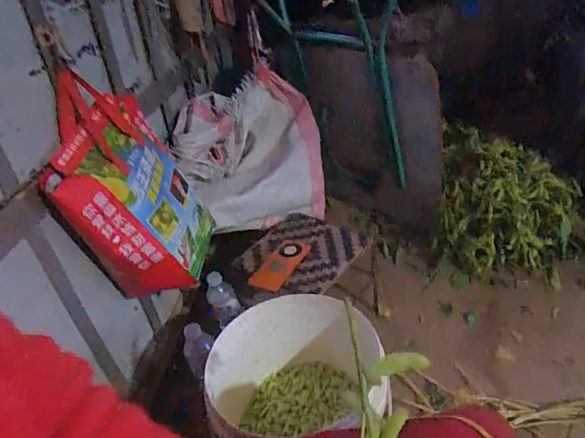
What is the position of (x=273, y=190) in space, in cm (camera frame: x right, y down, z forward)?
(-4.4, -6.7, 110.5)

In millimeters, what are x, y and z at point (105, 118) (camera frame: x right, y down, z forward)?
(-304, -165, 789)

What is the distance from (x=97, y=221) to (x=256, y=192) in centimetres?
41.0

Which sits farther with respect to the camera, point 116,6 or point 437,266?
point 437,266

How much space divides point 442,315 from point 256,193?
1.847 feet

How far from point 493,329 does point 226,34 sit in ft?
3.26

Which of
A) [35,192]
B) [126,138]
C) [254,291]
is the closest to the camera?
[35,192]

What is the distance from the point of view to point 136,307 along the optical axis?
38.11 inches

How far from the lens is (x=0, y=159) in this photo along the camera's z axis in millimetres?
637

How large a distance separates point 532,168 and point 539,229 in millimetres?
165

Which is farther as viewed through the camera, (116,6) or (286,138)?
(286,138)

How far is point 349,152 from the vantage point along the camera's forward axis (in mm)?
1228

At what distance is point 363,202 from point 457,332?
17.79 inches

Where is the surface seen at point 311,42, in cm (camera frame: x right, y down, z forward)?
(4.4, -39.7, 104.1)

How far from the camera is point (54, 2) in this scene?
72.9cm

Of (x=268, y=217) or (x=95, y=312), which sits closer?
(x=95, y=312)

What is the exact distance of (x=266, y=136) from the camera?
1.17 metres

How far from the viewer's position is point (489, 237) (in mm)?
1144

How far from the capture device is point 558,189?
3.677 feet

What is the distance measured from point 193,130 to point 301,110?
26.8 centimetres

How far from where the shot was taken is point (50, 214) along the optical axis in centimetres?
72.2

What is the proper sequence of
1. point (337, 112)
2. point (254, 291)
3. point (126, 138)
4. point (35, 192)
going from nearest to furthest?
point (35, 192) → point (126, 138) → point (254, 291) → point (337, 112)

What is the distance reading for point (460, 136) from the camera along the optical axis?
1148 mm
